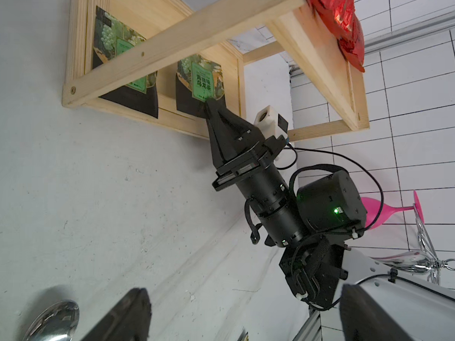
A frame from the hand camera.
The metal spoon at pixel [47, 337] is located 19.2 cm from the end effector's fingertips.
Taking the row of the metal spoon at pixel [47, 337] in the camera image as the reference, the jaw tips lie above it.
